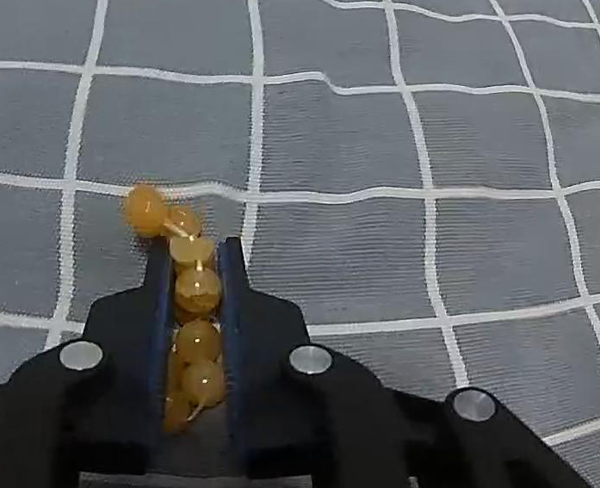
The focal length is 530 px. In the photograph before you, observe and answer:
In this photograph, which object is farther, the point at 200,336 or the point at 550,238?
the point at 550,238

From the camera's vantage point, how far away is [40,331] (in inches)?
4.24

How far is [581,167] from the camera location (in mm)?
157

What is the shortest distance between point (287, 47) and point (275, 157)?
4.0 centimetres

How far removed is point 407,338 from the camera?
124 mm

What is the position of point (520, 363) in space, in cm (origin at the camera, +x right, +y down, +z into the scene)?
(5.7, 3.3, 12.6)

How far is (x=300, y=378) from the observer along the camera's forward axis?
0.264ft

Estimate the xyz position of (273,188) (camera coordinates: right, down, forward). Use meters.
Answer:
(-0.007, -0.014, 0.134)

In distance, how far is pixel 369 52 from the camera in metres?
0.16

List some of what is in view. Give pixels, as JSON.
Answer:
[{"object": "amber bead bracelet", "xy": [192, 297]}]

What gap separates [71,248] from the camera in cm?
11.7

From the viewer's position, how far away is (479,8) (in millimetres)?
180

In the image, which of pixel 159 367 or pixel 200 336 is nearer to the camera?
pixel 159 367

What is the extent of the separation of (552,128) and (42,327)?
0.16m

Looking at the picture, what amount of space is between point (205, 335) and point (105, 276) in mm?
28

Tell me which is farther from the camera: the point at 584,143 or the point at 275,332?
the point at 584,143

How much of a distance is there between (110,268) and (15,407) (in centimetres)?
5.6

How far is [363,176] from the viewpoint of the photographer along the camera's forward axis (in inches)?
5.55
